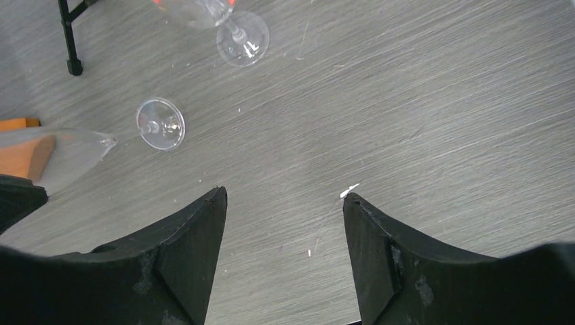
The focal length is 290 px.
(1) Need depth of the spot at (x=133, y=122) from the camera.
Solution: 389 millimeters.
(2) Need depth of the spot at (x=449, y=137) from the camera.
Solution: 323 millimeters.
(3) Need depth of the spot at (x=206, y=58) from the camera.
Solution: 369 millimeters.
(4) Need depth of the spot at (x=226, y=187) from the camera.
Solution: 370 millimeters.
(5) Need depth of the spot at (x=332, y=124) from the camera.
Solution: 344 millimeters.
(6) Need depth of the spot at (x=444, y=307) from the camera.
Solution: 58 millimeters.
